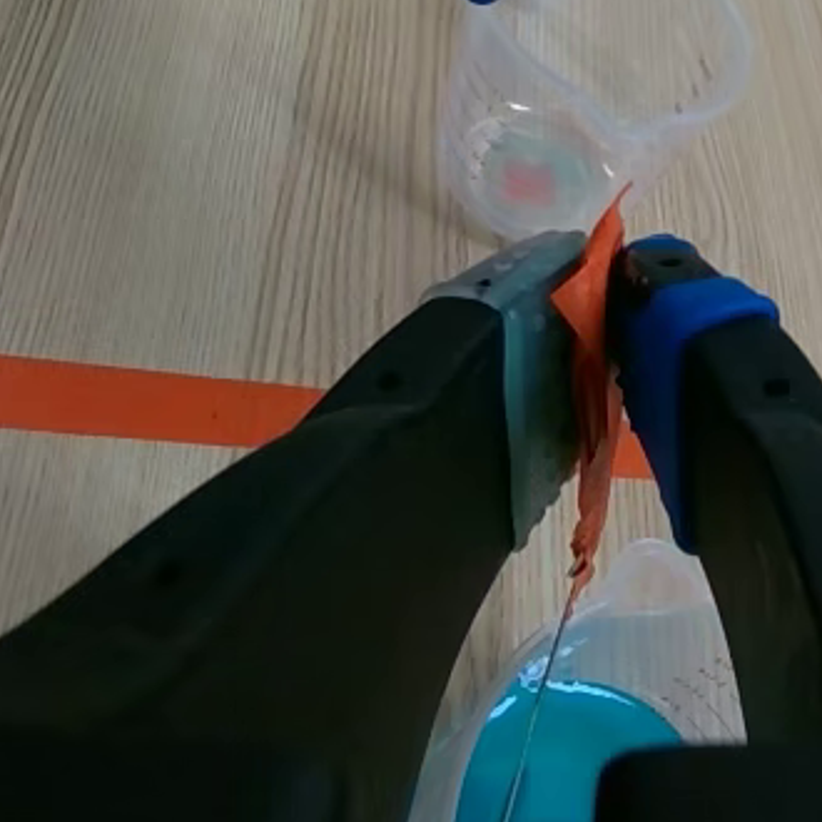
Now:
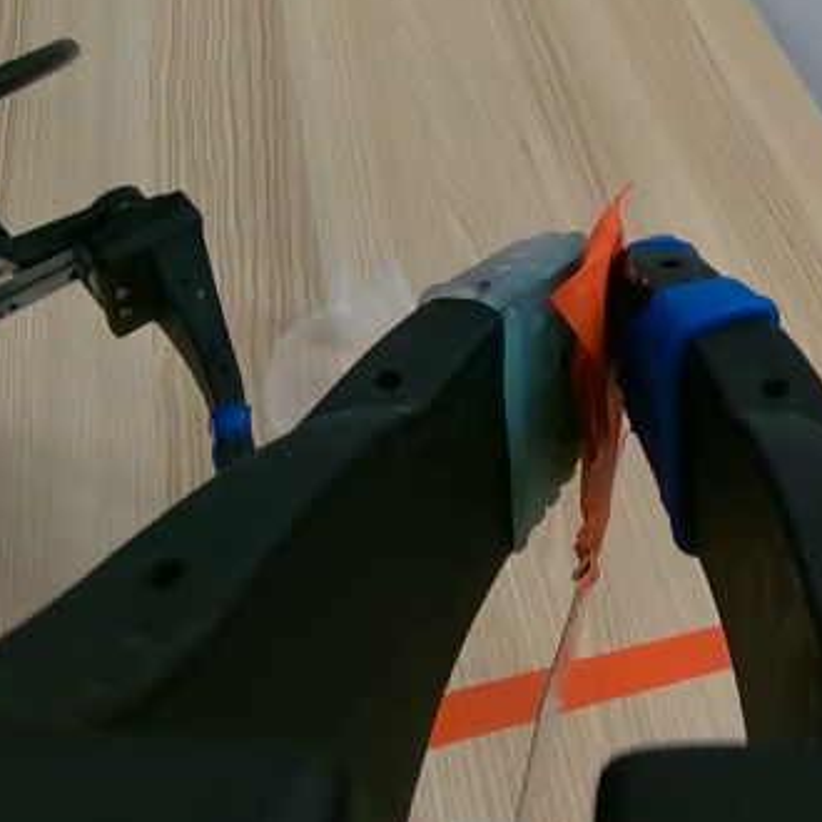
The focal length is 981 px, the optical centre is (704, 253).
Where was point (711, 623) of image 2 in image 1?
out of view
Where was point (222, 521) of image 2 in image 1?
on the gripper
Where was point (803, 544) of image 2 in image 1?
on the gripper
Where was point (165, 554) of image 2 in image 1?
on the gripper
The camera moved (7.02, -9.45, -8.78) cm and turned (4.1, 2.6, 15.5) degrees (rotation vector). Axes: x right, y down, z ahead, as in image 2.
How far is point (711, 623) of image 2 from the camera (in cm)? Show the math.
Same point in image 1: out of view, so can't triangulate
Depth by eye ≈ 45.7 cm
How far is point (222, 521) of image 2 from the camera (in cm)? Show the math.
Same point in image 1: it moves with the camera, so can't triangulate
Depth by eye ≈ 6.8 cm
